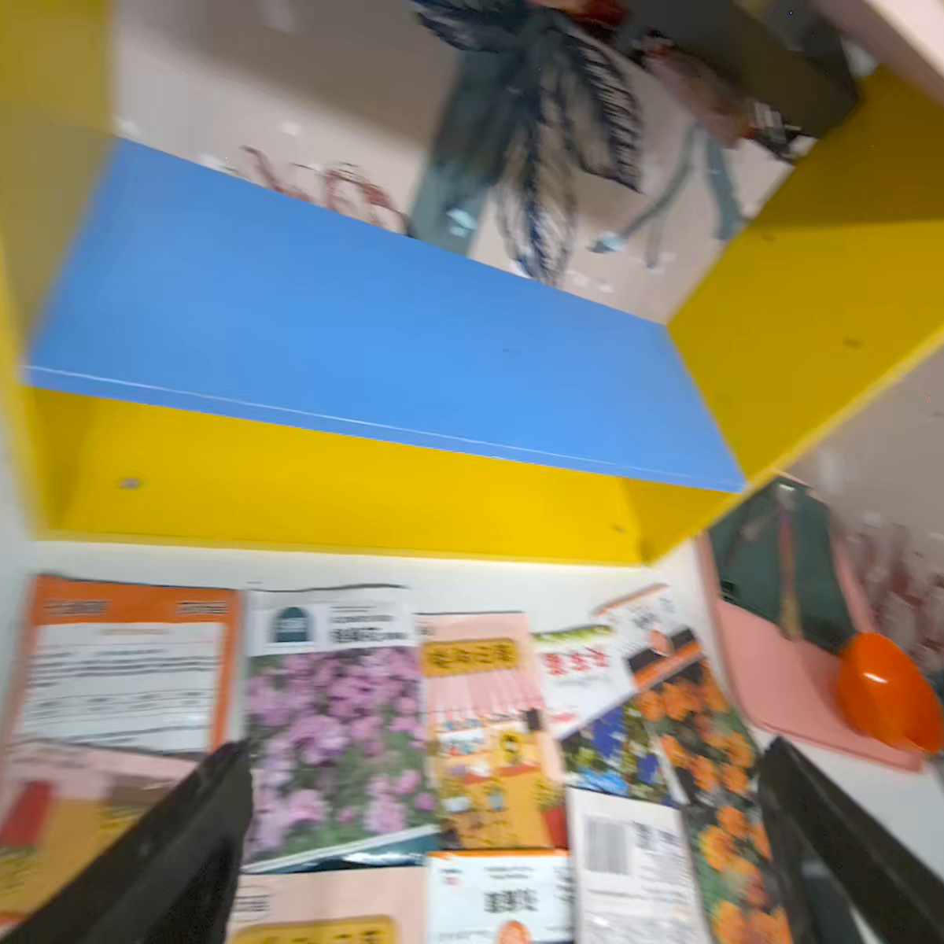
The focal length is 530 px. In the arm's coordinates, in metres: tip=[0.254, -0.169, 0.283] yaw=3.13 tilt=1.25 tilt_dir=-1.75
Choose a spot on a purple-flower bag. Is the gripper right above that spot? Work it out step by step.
Purple-flower bag: at (331, 736)
Spot straight below the gripper: (265, 905)
Gap right in the image ~ 0.016 m
Gap up in the image ~ 0.078 m
Image right, in the arm's axes = (cos(yaw), sin(yaw)) = (cos(3.13), sin(3.13)) = (-1.000, 0.012)
Image up, in the arm's axes = (-sin(yaw), cos(yaw)) = (-0.012, -1.000)
Move = gap right * image right + gap up * image up = 0.016 * (-1.000, 0.012) + 0.078 * (-0.012, -1.000) = (-0.017, -0.078) m
Target = tip + move = (0.254, -0.169) + (-0.017, -0.078) = (0.237, -0.247) m
Length of the move = sqrt((-0.017)**2 + (-0.078)**2) = 0.080 m
Lined up (within 0.02 m)? 0.080 >= 0.02, so no
